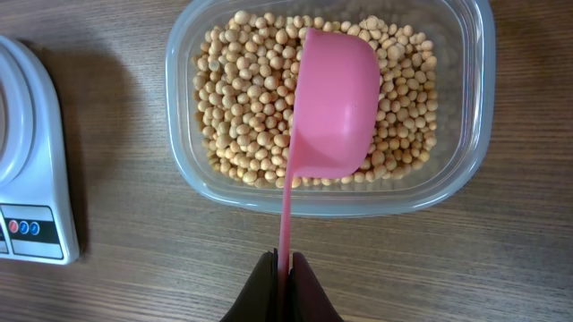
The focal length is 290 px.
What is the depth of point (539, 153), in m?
0.180
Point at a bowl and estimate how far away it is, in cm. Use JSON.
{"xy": [454, 21], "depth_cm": 13.1}
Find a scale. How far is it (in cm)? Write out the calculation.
Location: (38, 240)
Edge pixels: (39, 62), (39, 261)
Apparent span = 261 - 62 = 199 px
Actual span ~ 19.0 cm
Depth = focal length * actual span / apparent span = 290 * 19.0 / 199 = 27.7 cm
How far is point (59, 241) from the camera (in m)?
0.268
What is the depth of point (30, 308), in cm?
31.3
